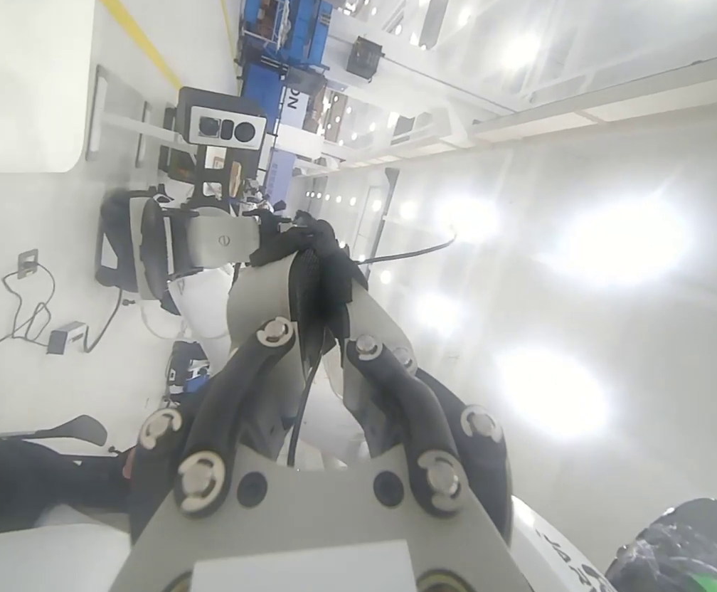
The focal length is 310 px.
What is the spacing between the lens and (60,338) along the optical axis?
5.557ft

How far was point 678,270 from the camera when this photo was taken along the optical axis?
12.846 ft

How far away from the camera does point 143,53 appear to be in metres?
1.83

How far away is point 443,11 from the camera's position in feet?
18.16

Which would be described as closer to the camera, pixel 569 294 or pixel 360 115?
pixel 569 294

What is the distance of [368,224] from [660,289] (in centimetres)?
466.8

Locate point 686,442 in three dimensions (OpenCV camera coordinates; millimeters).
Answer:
(3558, 1549, 4062)

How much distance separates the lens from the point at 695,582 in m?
0.40

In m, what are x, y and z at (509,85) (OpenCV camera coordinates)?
(2.575, -3.674, 5.397)

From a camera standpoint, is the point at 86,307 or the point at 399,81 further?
the point at 399,81

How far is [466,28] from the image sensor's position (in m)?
5.46

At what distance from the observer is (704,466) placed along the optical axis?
13.120ft

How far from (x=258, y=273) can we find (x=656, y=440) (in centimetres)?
560.1

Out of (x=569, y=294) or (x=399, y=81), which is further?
(x=399, y=81)

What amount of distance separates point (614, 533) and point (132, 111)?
676.2cm

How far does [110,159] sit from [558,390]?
5.74 meters

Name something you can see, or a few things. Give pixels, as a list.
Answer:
- zip tie (412, 252)

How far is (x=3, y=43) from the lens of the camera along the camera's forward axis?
256 millimetres
